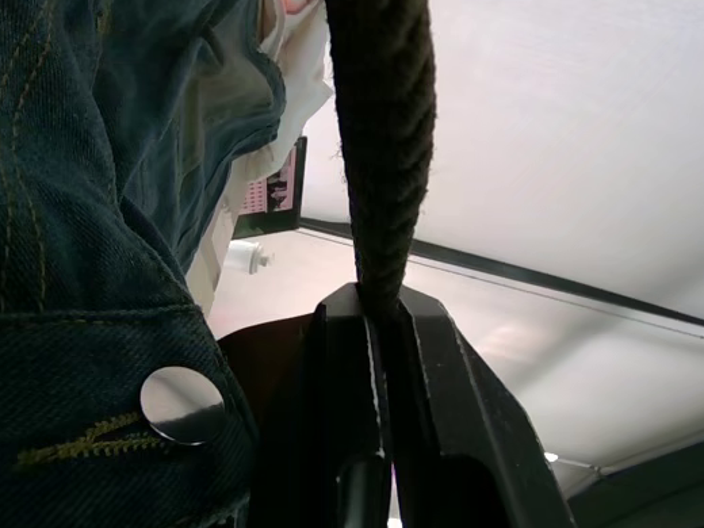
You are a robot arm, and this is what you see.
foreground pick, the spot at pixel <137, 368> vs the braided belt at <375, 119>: the braided belt at <375, 119>
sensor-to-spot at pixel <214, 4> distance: 0.293m
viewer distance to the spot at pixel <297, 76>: 0.580m
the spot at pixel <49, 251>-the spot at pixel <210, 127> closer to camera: the spot at pixel <49, 251>
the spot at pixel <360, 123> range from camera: 0.065m
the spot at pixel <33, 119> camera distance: 0.105m
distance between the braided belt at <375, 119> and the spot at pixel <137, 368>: 0.062m
